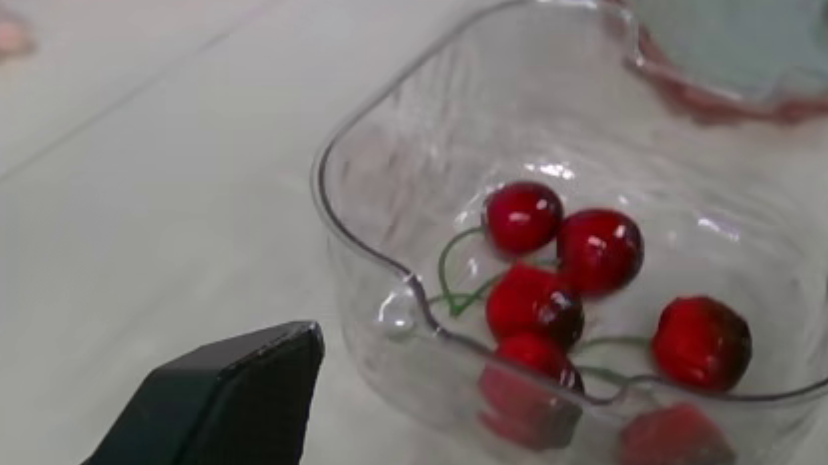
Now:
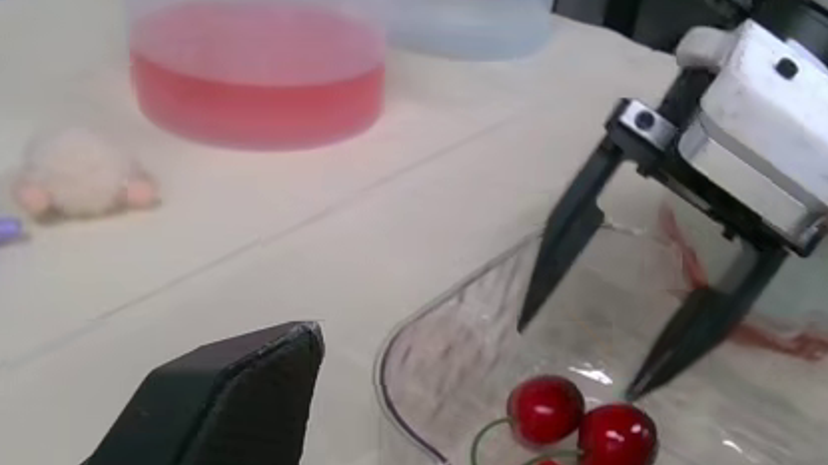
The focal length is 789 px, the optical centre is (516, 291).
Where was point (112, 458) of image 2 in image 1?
on the gripper
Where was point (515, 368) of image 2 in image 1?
[469, 171]
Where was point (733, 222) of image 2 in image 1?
moved
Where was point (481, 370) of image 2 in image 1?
[433, 179]
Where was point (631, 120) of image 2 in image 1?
moved
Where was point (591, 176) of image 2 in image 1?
moved
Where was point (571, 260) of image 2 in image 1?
moved
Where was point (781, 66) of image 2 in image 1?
out of view
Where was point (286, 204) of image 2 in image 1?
[183, 30]
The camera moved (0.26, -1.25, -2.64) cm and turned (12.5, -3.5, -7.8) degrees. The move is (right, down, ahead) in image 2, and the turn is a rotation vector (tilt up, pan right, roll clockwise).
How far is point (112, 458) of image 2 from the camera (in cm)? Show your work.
In image 1: it moves with the camera, so can't triangulate
Depth by eye: about 6.5 cm
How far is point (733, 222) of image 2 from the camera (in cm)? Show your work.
In image 1: it moved, so can't triangulate
Depth by eye: about 27.2 cm
